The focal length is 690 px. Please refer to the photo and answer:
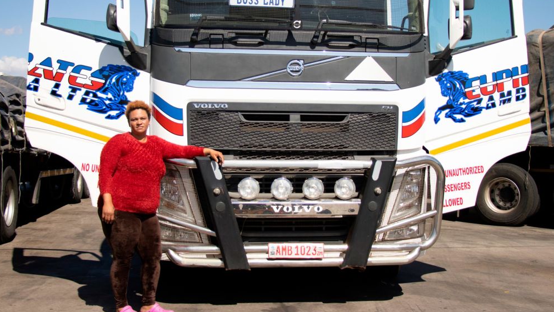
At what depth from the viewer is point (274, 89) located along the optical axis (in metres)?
5.59

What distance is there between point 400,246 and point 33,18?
148 inches

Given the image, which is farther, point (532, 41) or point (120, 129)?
point (532, 41)

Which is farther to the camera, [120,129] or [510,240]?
[510,240]

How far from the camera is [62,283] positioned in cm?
674

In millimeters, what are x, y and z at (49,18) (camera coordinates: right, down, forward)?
(-2009, -1213, 6071)

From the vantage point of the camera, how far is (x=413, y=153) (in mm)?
5855

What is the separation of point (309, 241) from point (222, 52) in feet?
5.56

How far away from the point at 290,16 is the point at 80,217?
318 inches

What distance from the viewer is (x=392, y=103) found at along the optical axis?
5711 mm

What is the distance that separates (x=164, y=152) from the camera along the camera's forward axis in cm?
534

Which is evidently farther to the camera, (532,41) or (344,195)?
(532,41)

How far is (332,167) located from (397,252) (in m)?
1.00

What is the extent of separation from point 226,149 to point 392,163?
4.36 feet

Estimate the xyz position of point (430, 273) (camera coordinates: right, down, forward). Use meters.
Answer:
(1.64, 1.25, 7.33)

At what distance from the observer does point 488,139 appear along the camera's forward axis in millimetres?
6455

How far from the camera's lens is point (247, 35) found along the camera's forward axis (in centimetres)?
565

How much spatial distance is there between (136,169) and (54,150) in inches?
43.1

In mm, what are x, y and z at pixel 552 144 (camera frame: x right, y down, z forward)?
(4459, -189, 11130)

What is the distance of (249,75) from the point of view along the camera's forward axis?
5587 mm

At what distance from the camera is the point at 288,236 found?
5.60 m
